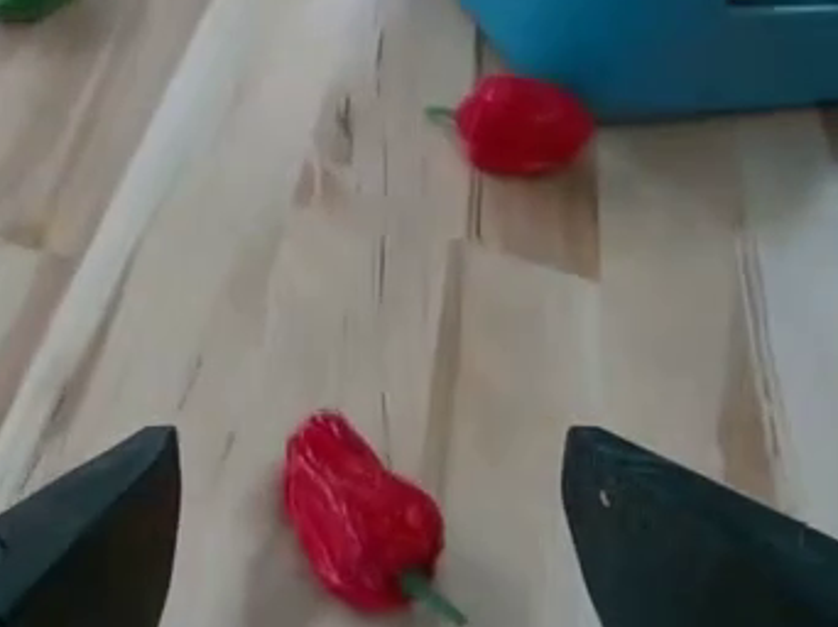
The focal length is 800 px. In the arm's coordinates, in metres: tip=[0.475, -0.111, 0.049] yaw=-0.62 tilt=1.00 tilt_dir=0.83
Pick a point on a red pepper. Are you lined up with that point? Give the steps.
Red pepper: at (358, 518)
Going straight down, the gripper lands at: (305, 598)
Gap right in the picture ~ 0.007 m
Gap up in the picture ~ 0.010 m
Picture right, in the arm's axes = (cos(yaw), sin(yaw)) = (cos(-0.62), sin(-0.62)) = (0.814, -0.581)
Picture up, in the arm's axes = (-sin(yaw), cos(yaw)) = (0.581, 0.814)
Move = gap right * picture right + gap up * picture up = 0.007 * (0.814, -0.581) + 0.010 * (0.581, 0.814) = (0.012, 0.004) m
Goal = tip + move = (0.475, -0.111) + (0.012, 0.004) = (0.487, -0.107) m
Length of the move = sqrt(0.012**2 + 0.004**2) = 0.013 m
Lined up (within 0.02 m)? 0.013 < 0.02, so yes
